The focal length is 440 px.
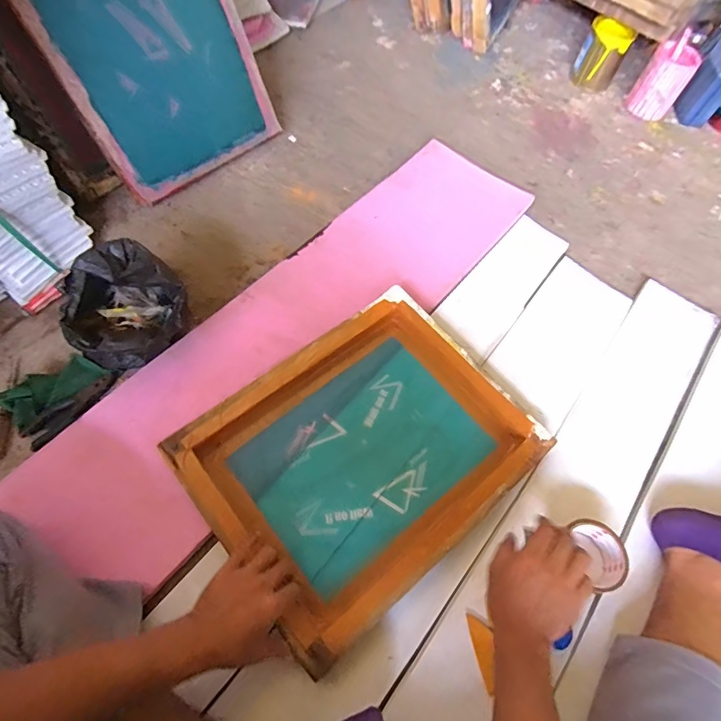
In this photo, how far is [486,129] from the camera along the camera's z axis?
103.7 centimetres

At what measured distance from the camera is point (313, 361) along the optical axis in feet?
2.290

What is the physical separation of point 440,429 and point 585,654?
346mm

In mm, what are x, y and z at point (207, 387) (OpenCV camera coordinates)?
(-245, 44, 707)

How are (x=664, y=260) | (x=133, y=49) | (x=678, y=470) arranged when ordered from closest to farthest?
(x=678, y=470), (x=133, y=49), (x=664, y=260)

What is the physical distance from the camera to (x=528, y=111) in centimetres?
108.0

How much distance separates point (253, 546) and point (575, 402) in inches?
21.94

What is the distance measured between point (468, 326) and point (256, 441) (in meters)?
0.414

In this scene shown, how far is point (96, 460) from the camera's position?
649 millimetres

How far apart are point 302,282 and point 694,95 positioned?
1.035 metres

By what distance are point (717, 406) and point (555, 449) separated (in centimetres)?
30.6

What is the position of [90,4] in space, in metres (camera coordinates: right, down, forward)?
(-0.433, -0.570, 0.706)

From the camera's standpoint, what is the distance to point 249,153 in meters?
0.937

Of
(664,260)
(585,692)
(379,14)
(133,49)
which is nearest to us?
(585,692)

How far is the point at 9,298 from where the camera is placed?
74.5 centimetres

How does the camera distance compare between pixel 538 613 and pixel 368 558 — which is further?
pixel 368 558

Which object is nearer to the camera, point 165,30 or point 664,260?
point 165,30

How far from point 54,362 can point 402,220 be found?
2.204 ft

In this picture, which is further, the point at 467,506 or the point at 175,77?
the point at 175,77

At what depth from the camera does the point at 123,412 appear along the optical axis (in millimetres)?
668

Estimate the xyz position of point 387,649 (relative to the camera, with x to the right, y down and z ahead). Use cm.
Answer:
(3.5, 37.4, 57.1)

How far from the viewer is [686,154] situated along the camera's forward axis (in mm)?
1055

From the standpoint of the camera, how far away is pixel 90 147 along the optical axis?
31.69 inches
